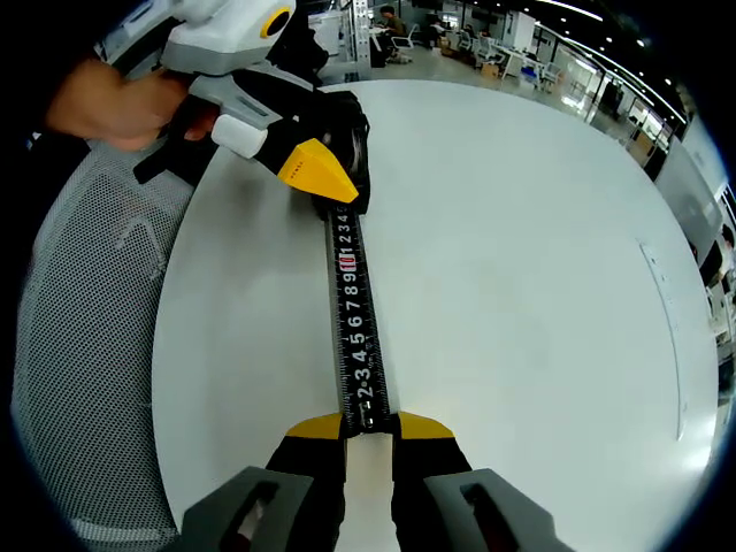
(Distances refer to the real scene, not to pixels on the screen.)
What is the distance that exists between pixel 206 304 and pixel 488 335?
0.670 feet

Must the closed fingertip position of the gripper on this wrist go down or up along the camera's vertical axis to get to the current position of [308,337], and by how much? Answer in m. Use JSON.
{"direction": "up", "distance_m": 0.034}

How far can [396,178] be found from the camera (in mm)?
197

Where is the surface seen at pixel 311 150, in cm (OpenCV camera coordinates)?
(-3.5, -8.4, 12.3)

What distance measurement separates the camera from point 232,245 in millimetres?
180

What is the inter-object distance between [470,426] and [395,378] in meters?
0.055

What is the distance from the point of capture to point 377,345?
0.123m

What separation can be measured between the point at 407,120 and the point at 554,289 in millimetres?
252

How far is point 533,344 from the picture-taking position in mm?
133

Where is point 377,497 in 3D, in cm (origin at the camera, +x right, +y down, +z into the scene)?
(0.4, 11.9, 10.4)

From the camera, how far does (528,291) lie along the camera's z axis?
0.148 meters

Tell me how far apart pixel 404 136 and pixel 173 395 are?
330mm

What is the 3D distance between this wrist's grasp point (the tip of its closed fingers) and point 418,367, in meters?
0.031

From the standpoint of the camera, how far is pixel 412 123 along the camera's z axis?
0.240m

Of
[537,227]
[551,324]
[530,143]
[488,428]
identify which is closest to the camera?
[488,428]

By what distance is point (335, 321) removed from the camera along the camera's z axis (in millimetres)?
149

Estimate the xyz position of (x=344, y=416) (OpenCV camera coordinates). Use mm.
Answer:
(-12, 57, 101)

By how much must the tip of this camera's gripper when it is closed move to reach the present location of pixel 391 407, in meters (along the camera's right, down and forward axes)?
(0.008, 0.004, 0.001)

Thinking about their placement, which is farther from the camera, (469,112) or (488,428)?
(469,112)

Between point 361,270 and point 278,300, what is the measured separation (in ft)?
0.202

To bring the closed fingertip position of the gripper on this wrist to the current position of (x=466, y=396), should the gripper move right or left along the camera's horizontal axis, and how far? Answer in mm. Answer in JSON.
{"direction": "right", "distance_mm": 52}

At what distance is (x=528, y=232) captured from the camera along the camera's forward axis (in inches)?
6.56

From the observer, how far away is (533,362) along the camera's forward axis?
0.129m

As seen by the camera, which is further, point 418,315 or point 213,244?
point 213,244

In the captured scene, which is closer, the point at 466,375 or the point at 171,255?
the point at 466,375

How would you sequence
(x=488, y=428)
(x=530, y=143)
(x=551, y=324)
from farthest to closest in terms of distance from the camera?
1. (x=530, y=143)
2. (x=551, y=324)
3. (x=488, y=428)

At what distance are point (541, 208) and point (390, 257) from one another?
0.155m
